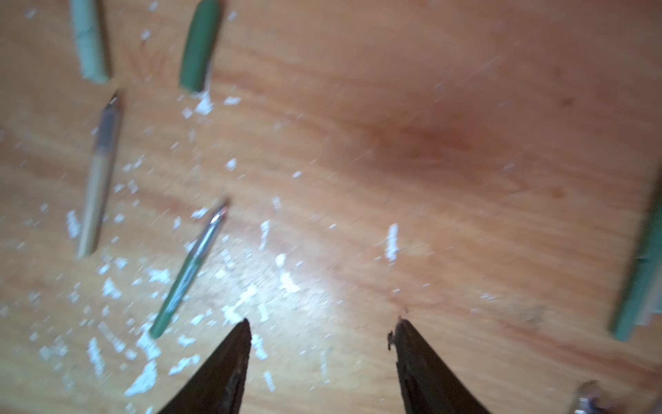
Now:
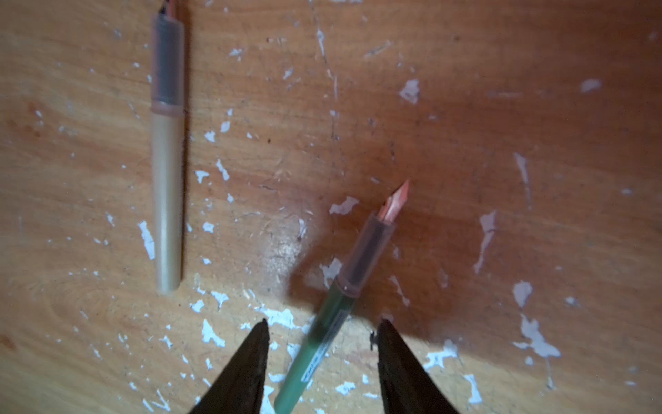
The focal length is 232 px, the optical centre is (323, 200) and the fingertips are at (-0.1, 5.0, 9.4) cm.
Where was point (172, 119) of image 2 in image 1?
[106, 156]
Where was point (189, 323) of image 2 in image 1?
[94, 282]
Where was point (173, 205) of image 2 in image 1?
[96, 203]
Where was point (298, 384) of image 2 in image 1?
[165, 316]
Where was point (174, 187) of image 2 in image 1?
[100, 192]
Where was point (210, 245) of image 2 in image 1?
[118, 229]
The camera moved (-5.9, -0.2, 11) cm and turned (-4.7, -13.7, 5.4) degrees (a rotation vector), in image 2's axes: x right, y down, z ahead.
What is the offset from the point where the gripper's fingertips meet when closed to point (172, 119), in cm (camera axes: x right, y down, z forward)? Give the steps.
In image 1: (106, 156)
Lens distortion: small
With the camera's turn undone = (106, 156) rotated by (4.7, 13.7, -5.4) degrees = (187, 160)
Disparity in y = 160 - 119 = 41 px
Pixels from centre = 160 - 200 = -40 px
Depth = (focal length * move down - pixels from centre * move ahead) / disparity = (232 * (-0.2) - (-40) * 11) / 41 = (-46.4 - (-440)) / 41 = 393.6 / 41 = 9.6 cm
Right of the camera: about -6.2 cm
Down from the camera: about -3.1 cm
Offset = (right, down, depth) - fingertips = (-6.2, -3.1, 9.6) - (-0.1, 5.0, 9.4) = (-6.1, -8.1, 0.2) cm
If I closed now, would that point be between the fingertips? no
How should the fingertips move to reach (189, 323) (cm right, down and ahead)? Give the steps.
In image 1: (94, 282)
Lens distortion: small
With the camera's turn undone = (94, 282) rotated by (4.7, 13.7, -5.4) degrees = (194, 264)
Disparity in y = 264 - 323 = -59 px
Pixels from centre = 264 - 200 = 64 px
Depth = (focal length * move down - pixels from centre * move ahead) / disparity = (232 * (-0.2) - 64 * 11) / (-59) = (-46.4 - 704) / (-59) = -750.4 / (-59) = 12.7 cm
Right of the camera: about -7.4 cm
Down from the camera: about 6.3 cm
Offset = (right, down, depth) - fingertips = (-7.4, 6.3, 12.7) - (-0.1, 5.0, 9.4) = (-7.3, 1.3, 3.3) cm
If I closed now, would that point be between the fingertips? no
